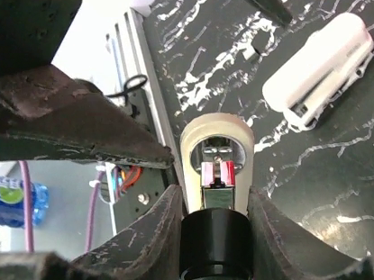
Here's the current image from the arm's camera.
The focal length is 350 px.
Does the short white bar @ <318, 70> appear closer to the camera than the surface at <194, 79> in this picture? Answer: yep
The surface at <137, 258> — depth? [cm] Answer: 7.6 cm
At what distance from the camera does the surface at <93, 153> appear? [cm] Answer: 15.7 cm
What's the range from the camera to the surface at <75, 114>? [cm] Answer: 16.4 cm
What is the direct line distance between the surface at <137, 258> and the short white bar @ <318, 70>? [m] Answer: 0.263 m
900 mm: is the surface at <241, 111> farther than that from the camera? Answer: nope
